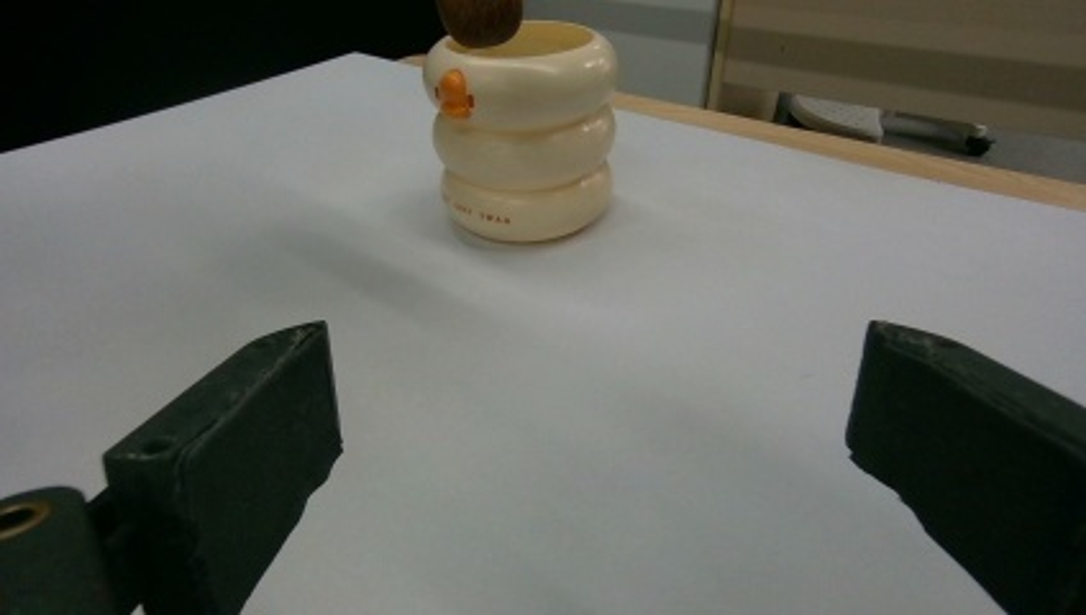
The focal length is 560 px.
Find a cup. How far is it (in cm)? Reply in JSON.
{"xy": [521, 93], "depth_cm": 26.0}
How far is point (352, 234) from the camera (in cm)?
33.4
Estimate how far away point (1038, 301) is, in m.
0.262
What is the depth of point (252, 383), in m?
0.069
